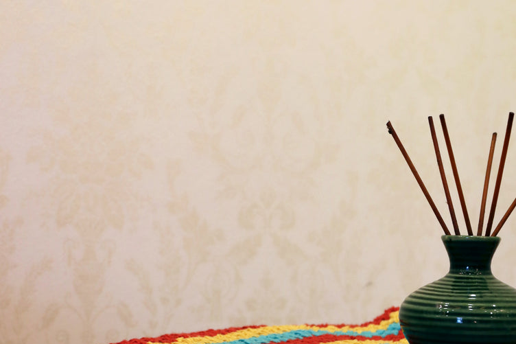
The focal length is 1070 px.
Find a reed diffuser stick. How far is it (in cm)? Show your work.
Location: (499, 172)
Edge pixels: (487, 235), (512, 112)
Apparent span = sqrt((512 - 487)**2 + (235 - 112)**2) = 126 px
True span ~ 8.6 cm
Depth = focal length * true span / apparent span = 1070 * 8.6 / 126 = 73.0 cm
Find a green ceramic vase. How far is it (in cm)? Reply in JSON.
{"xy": [470, 312], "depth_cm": 69.6}
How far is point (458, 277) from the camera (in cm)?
72.1
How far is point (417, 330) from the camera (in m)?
0.71
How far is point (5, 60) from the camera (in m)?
1.08
